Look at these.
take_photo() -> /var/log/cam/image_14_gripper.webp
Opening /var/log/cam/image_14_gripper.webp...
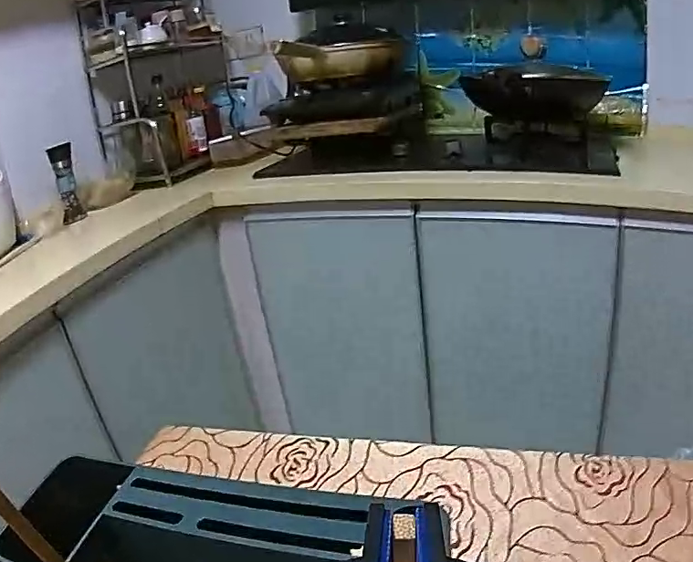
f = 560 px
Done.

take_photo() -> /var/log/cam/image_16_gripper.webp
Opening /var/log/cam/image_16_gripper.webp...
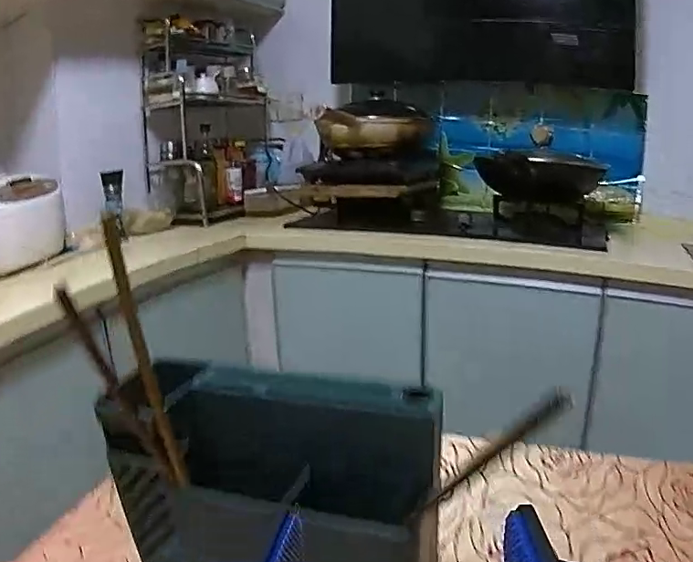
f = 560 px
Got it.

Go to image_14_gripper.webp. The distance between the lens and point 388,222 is 1040 millimeters.
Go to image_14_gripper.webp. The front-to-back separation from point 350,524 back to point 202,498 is 30 millimeters.
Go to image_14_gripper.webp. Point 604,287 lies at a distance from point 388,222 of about 408 millimeters.
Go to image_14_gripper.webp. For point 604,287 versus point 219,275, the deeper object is point 219,275.
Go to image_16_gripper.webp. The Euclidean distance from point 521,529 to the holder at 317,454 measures 232 millimeters.
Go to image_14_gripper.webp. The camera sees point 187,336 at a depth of 1118 millimeters.
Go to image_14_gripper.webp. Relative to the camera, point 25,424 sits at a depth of 738 millimeters.
